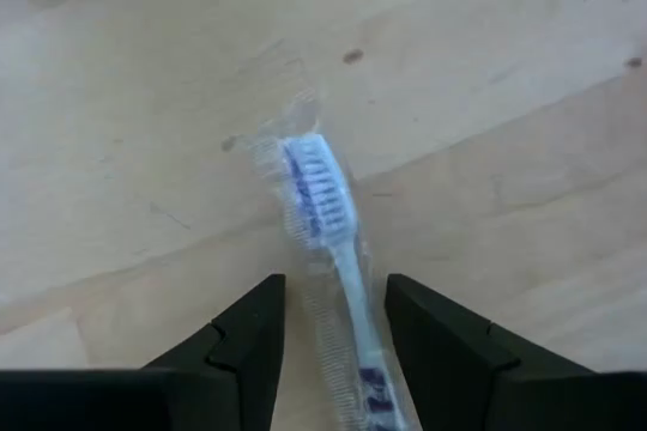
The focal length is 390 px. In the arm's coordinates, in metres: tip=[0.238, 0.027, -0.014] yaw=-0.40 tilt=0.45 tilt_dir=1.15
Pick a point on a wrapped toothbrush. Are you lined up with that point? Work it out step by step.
Wrapped toothbrush: pixel (331, 240)
Spot straight below the gripper: (335, 286)
Offset right in the image ≈ -0.002 m
Offset up in the image ≈ 0.012 m
Image right, in the arm's axes = (cos(yaw), sin(yaw)) = (cos(-0.40), sin(-0.40)) = (0.921, -0.389)
Image up, in the arm's axes = (-sin(yaw), cos(yaw)) = (0.389, 0.921)
Move = offset right * image right + offset up * image up = -0.002 * (0.921, -0.389) + 0.012 * (0.389, 0.921) = (0.003, 0.012) m
New position = tip + move = (0.238, 0.027) + (0.003, 0.012) = (0.241, 0.039) m
Distance to move = sqrt(0.003^2 + 0.012^2) = 0.012 m
Lined up (within 0.02 m)? 0.012 < 0.02, so yes
